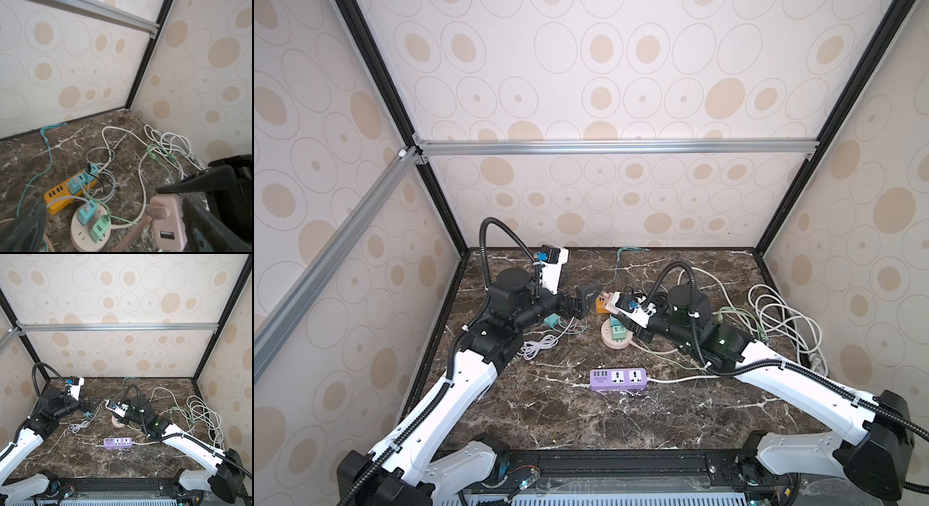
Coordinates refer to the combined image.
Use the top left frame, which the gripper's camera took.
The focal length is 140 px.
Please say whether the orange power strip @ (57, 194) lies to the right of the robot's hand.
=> no
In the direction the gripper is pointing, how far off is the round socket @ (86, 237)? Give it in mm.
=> around 126 mm
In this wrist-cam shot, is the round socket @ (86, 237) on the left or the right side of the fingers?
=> left
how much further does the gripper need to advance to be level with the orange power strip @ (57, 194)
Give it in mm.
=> around 203 mm
